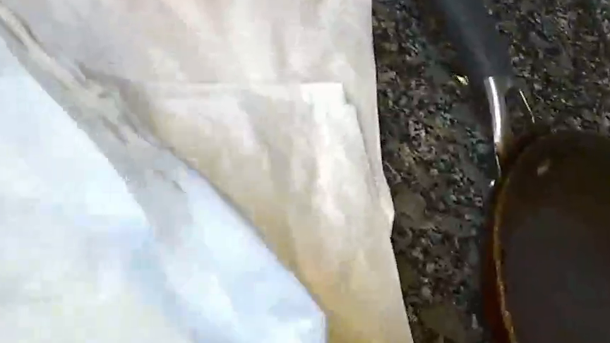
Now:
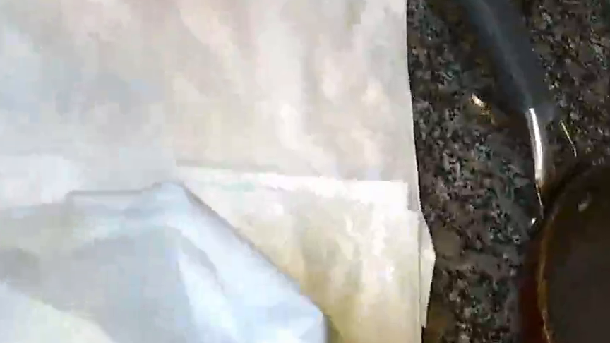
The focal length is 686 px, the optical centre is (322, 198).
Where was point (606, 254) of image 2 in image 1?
[563, 215]
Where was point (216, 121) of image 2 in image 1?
[190, 86]
